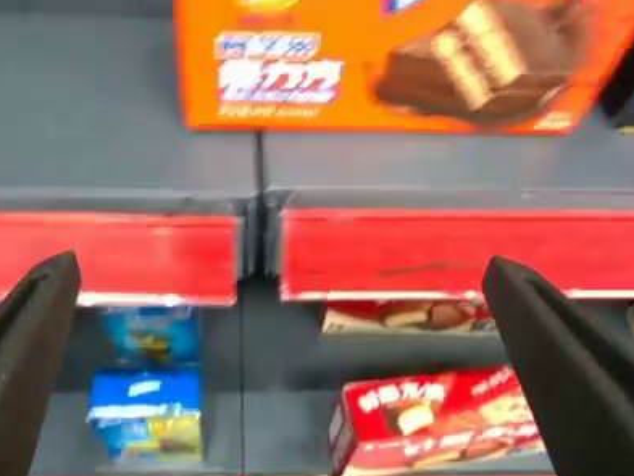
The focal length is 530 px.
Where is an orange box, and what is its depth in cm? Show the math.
Location: (434, 63)
Edges: (179, 65), (615, 65)
Span in the image = 615 - 179 = 436 px
Actual span: about 17.6 cm
Depth = focal length * actual span / span in the image = 530 * 17.6 / 436 = 21.4 cm
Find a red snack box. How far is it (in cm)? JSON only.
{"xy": [413, 423], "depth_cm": 46.7}
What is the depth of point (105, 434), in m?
0.482
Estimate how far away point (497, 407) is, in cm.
47.3
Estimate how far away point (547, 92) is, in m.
0.221
